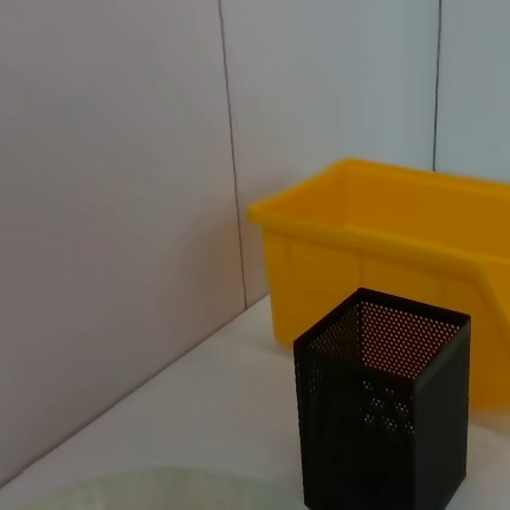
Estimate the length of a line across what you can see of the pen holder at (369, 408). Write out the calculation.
Actual span ≈ 9.5 cm
Opposite edges: (297, 399), (467, 399)
Span in pixels = 467 − 297 = 170 px
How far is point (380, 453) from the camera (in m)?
0.37
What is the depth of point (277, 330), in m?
0.56
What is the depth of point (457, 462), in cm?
41.2
